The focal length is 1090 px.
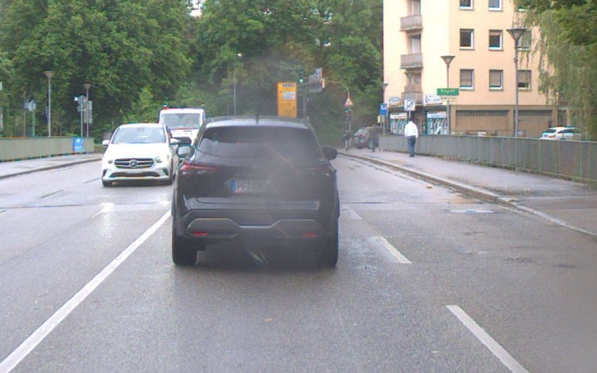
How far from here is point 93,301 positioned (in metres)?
9.69

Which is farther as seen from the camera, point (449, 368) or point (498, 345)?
point (498, 345)

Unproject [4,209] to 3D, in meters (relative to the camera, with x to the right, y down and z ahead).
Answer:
(-5.65, 0.42, 20.91)

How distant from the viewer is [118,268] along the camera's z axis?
11.6 metres

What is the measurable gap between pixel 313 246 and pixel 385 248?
2.55 meters

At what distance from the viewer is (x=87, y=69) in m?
78.9

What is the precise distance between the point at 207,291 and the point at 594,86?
195 ft

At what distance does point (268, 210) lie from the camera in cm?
1104

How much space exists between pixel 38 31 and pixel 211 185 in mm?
69408

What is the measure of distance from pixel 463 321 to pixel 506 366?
5.30 ft

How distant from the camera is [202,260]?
11.6 metres

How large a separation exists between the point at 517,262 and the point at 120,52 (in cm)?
6900

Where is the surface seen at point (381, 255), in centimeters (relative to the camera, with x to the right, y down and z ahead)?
(97, 78, 1292)

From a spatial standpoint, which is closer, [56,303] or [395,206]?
[56,303]

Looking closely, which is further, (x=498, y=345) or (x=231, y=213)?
(x=231, y=213)

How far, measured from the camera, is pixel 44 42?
254 feet

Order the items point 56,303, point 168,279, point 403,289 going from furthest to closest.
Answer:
point 168,279 → point 403,289 → point 56,303

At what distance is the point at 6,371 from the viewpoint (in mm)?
6947

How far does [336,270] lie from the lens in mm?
11661

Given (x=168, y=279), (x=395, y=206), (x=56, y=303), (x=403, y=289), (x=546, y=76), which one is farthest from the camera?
(x=546, y=76)

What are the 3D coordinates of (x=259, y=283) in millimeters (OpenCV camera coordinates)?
(-388, 915, 10796)

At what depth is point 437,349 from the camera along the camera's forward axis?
7688mm

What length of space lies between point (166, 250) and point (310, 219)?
2958mm
